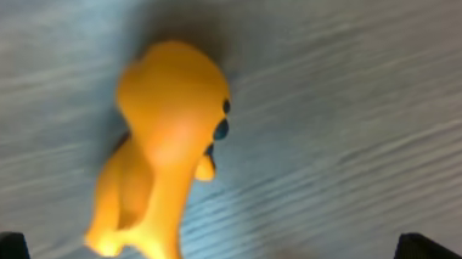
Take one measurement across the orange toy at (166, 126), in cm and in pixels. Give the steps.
Real size ≈ 12.5 cm
Opposite edges: (139, 251), (185, 43)
Size in the image = sqrt((185 - 139)^2 + (251 - 43)^2) = 213 px
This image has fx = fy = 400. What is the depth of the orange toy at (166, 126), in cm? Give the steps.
Depth = focal length * real size / size in the image = 400 * 12.5 / 213 = 23.5 cm
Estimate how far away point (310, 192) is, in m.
0.31
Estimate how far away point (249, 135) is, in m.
0.29
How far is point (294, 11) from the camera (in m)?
0.26
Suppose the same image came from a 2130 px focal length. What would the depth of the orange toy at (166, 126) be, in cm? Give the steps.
Depth = focal length * real size / size in the image = 2130 * 12.5 / 213 = 125.0 cm
